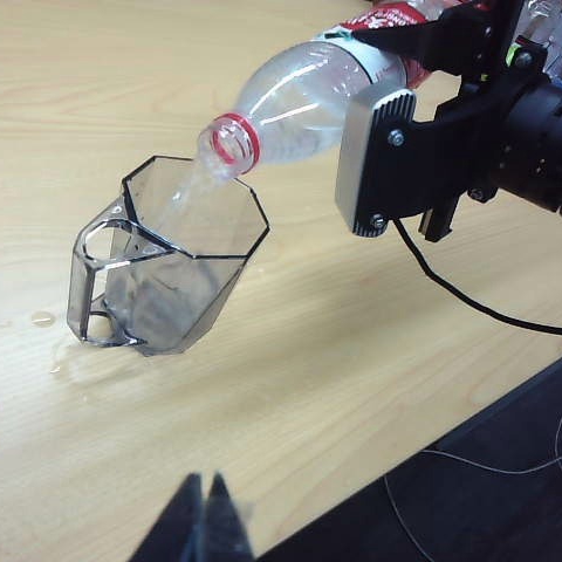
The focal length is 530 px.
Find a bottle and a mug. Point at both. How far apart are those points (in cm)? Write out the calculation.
Bottle: at (307, 88), depth ≈ 29.2 cm
Mug: at (172, 269), depth ≈ 26.8 cm
Difference in the image plane ≈ 12.2 cm
Depth difference = 29.2 - 26.8 = 2.4 cm
Straight-line distance = √(difference in the image plane² + depth difference²) = √(12.2² + 2.4²) = 12.4 cm
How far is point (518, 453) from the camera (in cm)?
146.7
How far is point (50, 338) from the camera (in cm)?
31.8
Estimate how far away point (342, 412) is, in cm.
36.4
